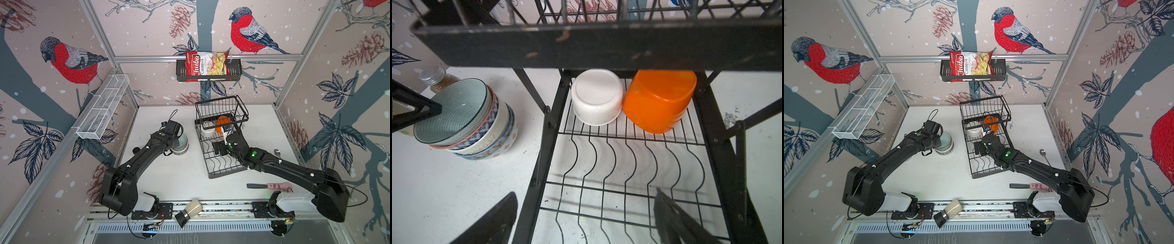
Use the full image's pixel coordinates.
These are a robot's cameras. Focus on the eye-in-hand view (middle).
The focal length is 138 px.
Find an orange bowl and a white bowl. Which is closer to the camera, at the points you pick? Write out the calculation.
Orange bowl: pixel (657, 101), depth ≈ 21.0 cm
White bowl: pixel (596, 97), depth ≈ 25.0 cm
Depths: 21.0 < 25.0
Answer: orange bowl
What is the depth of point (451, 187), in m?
0.282
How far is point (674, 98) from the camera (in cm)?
20.3
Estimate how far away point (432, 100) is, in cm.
21.8
